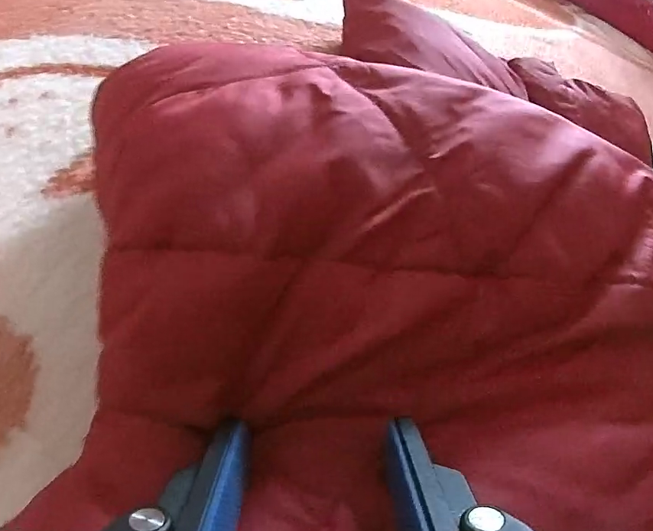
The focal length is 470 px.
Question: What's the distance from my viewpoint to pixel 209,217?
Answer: Pixel 209,217 sits about 0.112 metres away.

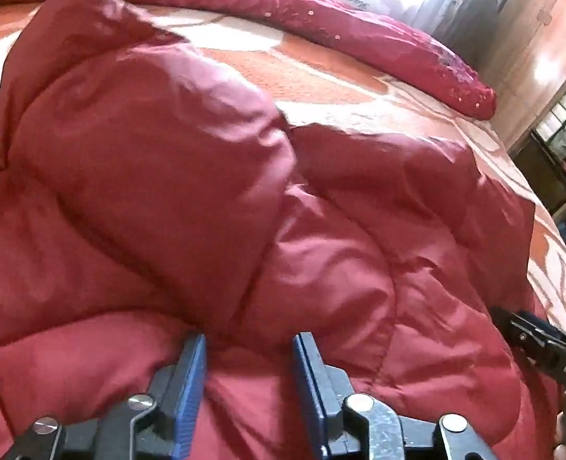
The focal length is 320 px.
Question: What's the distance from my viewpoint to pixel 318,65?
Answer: Pixel 318,65 sits about 0.551 metres away.

